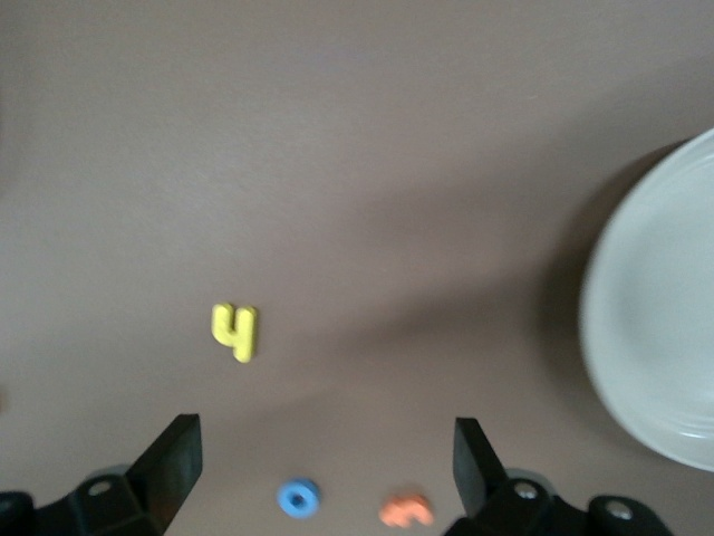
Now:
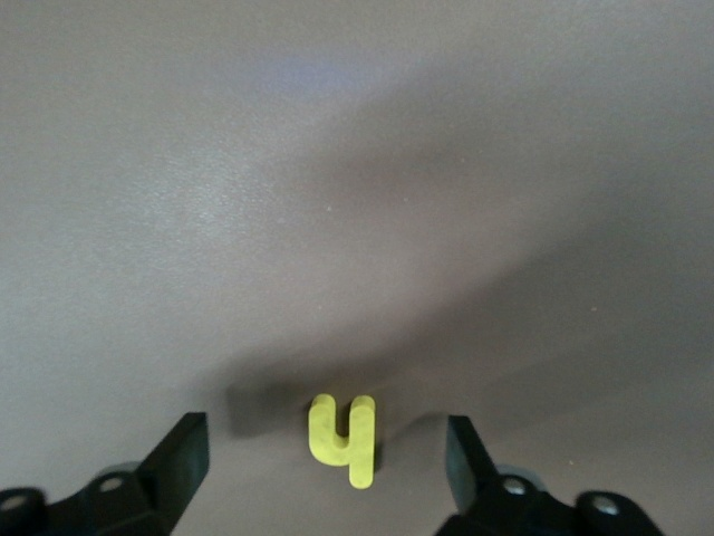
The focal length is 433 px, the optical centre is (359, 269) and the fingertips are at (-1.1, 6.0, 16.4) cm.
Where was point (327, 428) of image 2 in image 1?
[224, 321]
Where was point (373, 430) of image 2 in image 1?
[251, 325]
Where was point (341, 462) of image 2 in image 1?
[231, 344]
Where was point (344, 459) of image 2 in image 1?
[233, 342]
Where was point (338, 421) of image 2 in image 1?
[230, 317]
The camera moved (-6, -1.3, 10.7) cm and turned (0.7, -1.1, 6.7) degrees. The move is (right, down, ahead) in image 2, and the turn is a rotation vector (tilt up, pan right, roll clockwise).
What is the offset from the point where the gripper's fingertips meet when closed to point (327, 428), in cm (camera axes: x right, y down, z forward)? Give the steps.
Match in image 1: (224, 321)
Lens distortion: small
Without the rotation = (224, 321) rotated by (-0.7, 1.1, -6.7) degrees = (240, 341)
Disparity in x = 240 - 327 = -87 px
Pixels from centre = 240 - 359 = -119 px
Depth = (focal length * move right - pixels from centre * move ahead) / disparity = (433 * (-6) - (-119) * 10.7) / (-87) = (-2598 - (-1273.3)) / (-87) = -1324.7 / (-87) = 15.2 cm
Right of the camera = (x - centre x) * depth / focal length = (327 - 359) * 15.2 / 433 = -1.1 cm
Down from the camera = (y - centre y) * depth / focal length = (428 - 269) * 15.2 / 433 = 5.6 cm
From the fingertips = (right, down, depth) - fingertips = (-1.1, 5.6, 15.2) - (-1.1, 6.0, 16.4) = (0.0, -0.4, -1.2) cm
If I closed now, would that point be between the fingertips? yes
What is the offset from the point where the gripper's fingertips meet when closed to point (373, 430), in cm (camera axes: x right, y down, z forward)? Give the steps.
Match in image 1: (251, 325)
Lens distortion: small
Without the rotation = (251, 325) rotated by (-0.7, 1.1, -6.7) degrees = (267, 342)
Disparity in x = 267 - 373 = -106 px
Pixels from centre = 267 - 359 = -92 px
Depth = (focal length * move right - pixels from centre * move ahead) / disparity = (433 * (-6) - (-92) * 10.7) / (-106) = (-2598 - (-984.4)) / (-106) = -1613.6 / (-106) = 15.2 cm
Right of the camera = (x - centre x) * depth / focal length = (373 - 359) * 15.2 / 433 = 0.5 cm
Down from the camera = (y - centre y) * depth / focal length = (430 - 269) * 15.2 / 433 = 5.7 cm
From the fingertips = (right, down, depth) - fingertips = (0.5, 5.7, 15.2) - (-1.1, 6.0, 16.4) = (1.6, -0.3, -1.2) cm
If I closed now, would that point be between the fingertips? yes
